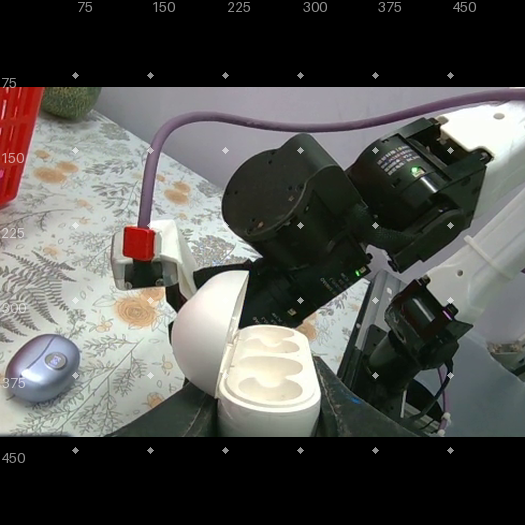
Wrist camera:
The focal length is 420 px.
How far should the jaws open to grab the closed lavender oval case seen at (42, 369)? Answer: 5.0 centimeters
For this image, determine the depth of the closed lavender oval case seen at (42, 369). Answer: 33.7 centimeters
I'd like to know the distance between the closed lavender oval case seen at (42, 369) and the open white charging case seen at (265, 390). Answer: 30.5 centimeters
